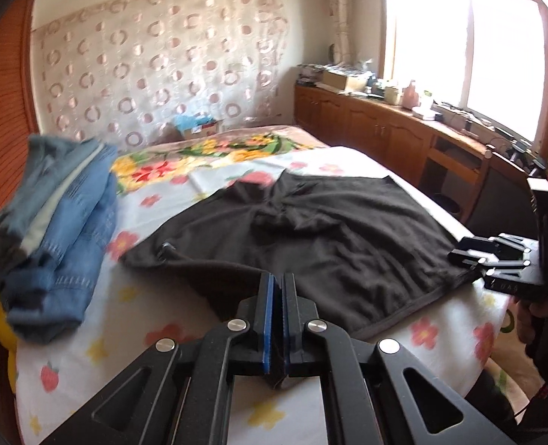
Give a pixel on the flowered bed cover, and its distance along the optical axis in mm.
Answer: column 128, row 329, 171 mm
i need the depth for the surface at column 386, row 251
Answer: I'd estimate 245 mm.
i need the depth for the surface at column 289, row 151
Answer: Around 1157 mm.
